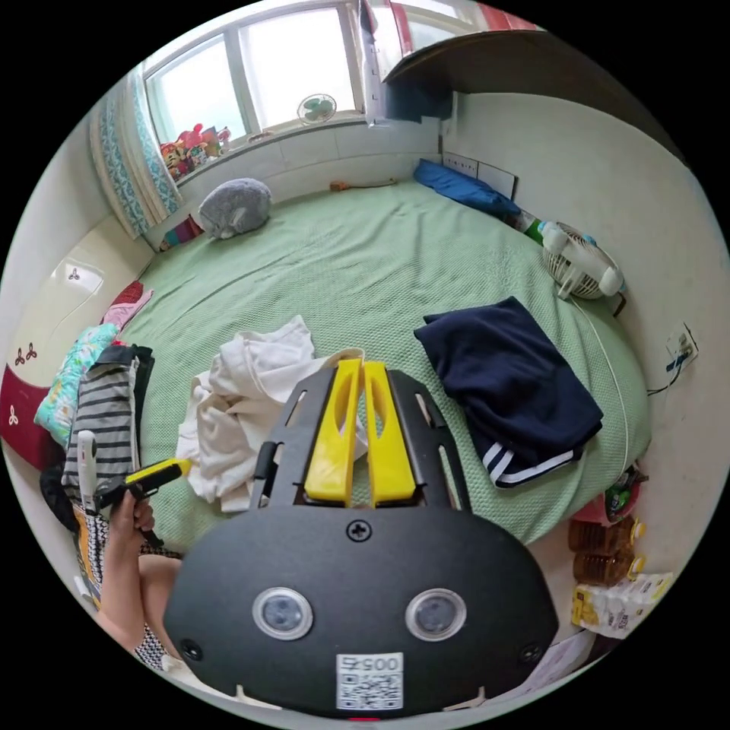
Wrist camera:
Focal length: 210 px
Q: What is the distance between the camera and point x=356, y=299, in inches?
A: 16.9 inches
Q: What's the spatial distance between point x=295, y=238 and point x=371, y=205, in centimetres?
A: 36.6 centimetres
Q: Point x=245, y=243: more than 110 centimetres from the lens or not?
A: nope
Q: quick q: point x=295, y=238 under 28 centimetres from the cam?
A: nope
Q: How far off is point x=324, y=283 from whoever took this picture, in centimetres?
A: 47.7 centimetres
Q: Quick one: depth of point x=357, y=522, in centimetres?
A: 4.7 centimetres
